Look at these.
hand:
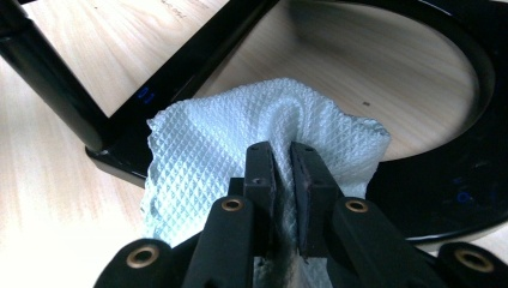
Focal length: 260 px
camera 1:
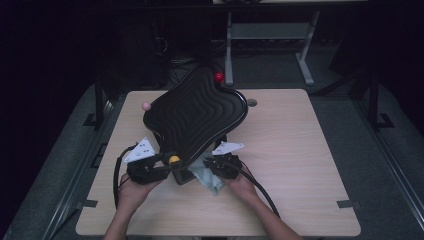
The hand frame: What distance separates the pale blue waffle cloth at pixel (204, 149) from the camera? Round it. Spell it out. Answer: eleven centimetres
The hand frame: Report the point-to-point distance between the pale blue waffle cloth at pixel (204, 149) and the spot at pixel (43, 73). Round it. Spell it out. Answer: seven centimetres
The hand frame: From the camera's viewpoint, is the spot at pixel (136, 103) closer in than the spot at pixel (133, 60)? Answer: yes
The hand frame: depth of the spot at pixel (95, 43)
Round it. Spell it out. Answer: twenty-four centimetres
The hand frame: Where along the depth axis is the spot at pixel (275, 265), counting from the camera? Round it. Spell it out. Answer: eight centimetres
